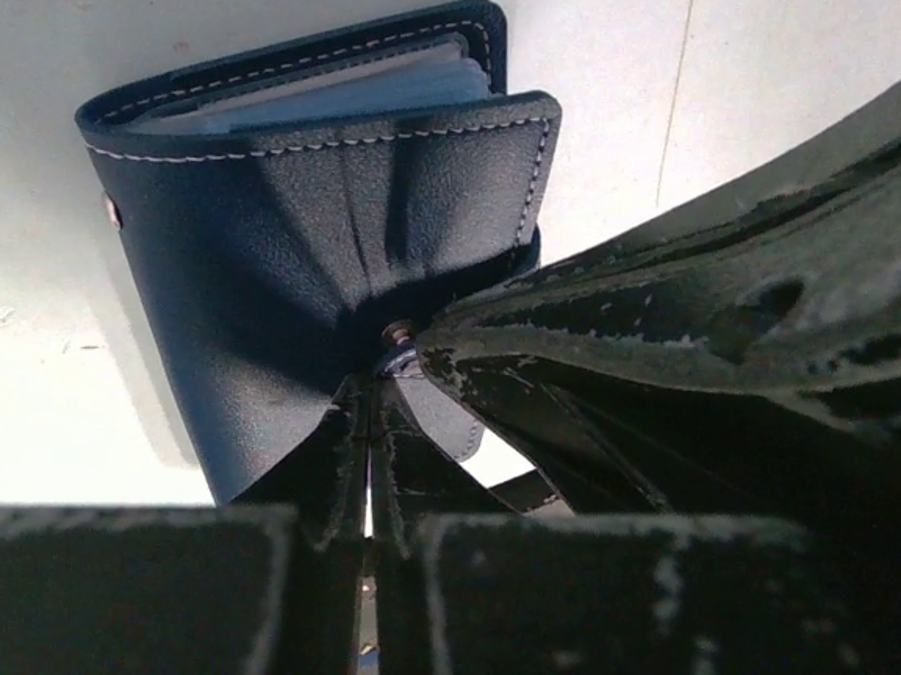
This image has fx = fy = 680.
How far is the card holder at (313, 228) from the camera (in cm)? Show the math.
Actual size ≈ 7.8 cm
Edges: (144, 304), (550, 161)
Size in pixels = √((550 - 144)² + (304 - 161)²) = 430 px
Depth = focal length · actual size / size in pixels = 680 · 7.8 / 430 = 12.3 cm
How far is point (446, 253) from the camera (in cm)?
13.0
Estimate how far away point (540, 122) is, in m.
0.117
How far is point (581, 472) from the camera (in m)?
0.104
